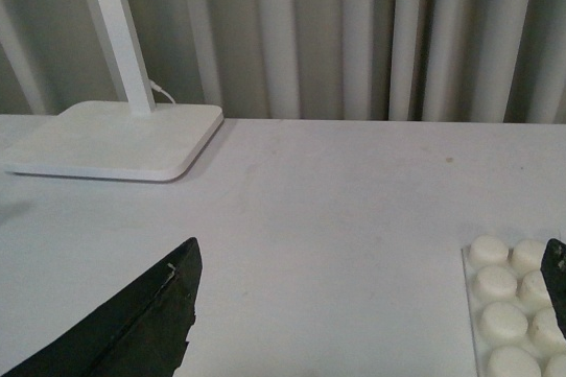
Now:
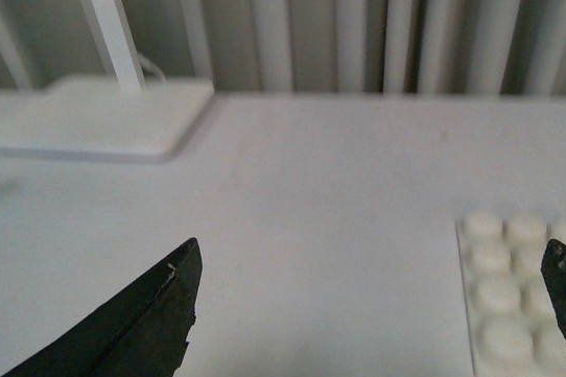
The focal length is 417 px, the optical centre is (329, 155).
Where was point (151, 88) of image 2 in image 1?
[162, 113]
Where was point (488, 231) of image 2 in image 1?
[494, 256]
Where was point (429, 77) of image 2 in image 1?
[434, 106]
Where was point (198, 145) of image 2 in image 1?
[206, 169]
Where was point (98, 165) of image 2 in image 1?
[107, 187]
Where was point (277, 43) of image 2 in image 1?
[285, 70]
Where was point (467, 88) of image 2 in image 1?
[471, 117]
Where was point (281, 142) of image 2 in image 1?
[287, 167]
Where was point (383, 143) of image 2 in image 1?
[389, 169]
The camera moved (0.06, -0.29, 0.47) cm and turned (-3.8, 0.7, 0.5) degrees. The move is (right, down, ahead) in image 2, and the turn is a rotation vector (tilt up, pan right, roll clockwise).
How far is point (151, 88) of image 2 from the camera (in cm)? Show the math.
In image 1: (162, 113)
Lens distortion: small
Without the rotation = (162, 113) rotated by (3.8, -0.7, -0.5) degrees = (154, 86)
Parallax in x = 154 − 151 = 3 px, too small to triangulate
Estimated depth ≈ 53.9 cm
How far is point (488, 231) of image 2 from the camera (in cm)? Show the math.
In image 1: (494, 256)
Lens distortion: small
Without the rotation = (494, 256) rotated by (3.8, -0.7, -0.5) degrees = (487, 225)
Parallax in y = 225 − 231 = -6 px, too small to triangulate
Estimated depth ≈ 33.4 cm
